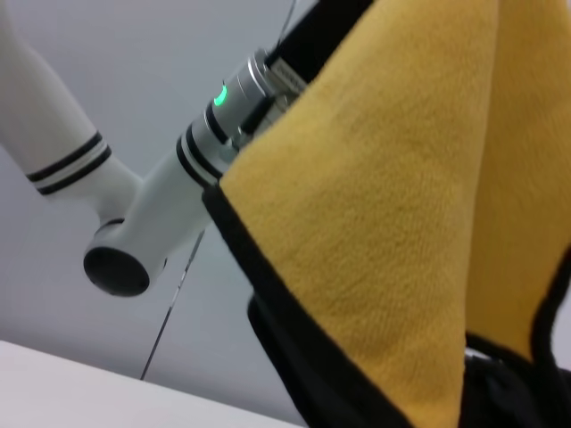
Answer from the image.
The camera's distance to the spot at column 132, row 169 comes out to 0.69 m.
Measured point to point, the spot at column 186, row 307 and the spot at column 132, row 169 are 0.20 m apart.
The segment joining the spot at column 101, row 72 and the spot at column 231, row 376 has a length of 0.44 m.
The direct distance between the spot at column 40, row 319 and the spot at column 45, row 234 works out to 0.11 m.
